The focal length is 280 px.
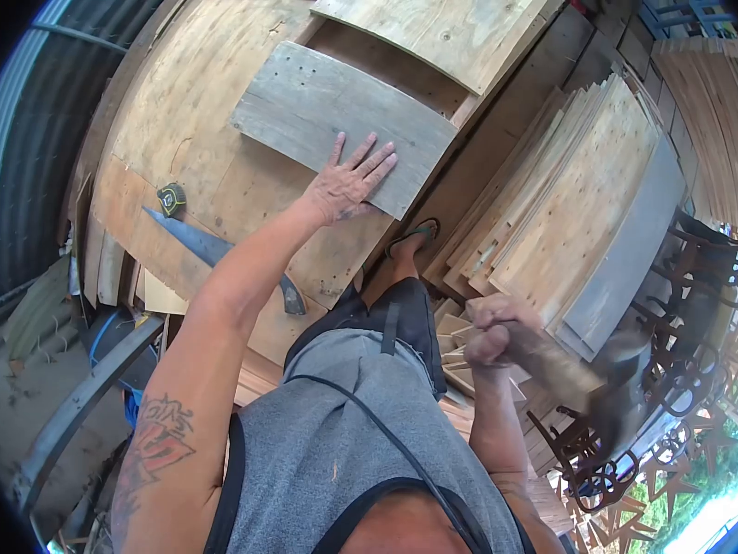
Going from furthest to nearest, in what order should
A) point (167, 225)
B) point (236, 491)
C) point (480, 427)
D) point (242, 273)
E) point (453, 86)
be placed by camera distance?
point (167, 225) → point (453, 86) → point (480, 427) → point (242, 273) → point (236, 491)

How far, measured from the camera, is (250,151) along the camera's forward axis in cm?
51.9

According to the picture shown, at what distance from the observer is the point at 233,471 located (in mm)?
154

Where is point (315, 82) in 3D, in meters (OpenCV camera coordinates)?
(-0.102, -0.353, 0.422)

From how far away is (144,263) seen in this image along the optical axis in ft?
1.893

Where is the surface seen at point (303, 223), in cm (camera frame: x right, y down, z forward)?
(-9.5, -7.7, 39.5)

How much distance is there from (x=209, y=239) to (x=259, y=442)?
1.667 feet

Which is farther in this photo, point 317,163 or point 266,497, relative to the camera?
point 317,163

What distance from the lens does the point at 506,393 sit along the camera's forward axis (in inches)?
12.93

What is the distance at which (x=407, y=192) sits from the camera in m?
0.481

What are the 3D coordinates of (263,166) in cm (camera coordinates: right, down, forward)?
(-22.2, -22.9, 53.1)

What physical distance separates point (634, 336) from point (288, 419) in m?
2.383

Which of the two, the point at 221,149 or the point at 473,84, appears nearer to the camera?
the point at 473,84

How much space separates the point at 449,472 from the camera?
0.636 feet

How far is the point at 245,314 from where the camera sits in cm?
28.4

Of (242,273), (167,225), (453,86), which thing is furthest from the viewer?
(167,225)

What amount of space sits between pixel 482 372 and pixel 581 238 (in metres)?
0.937

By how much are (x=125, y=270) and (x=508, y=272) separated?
6.576 feet

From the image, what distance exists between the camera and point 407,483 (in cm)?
17.1

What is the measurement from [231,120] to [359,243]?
1.209 ft

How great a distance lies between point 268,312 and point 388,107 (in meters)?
0.494

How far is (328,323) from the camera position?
1.940ft
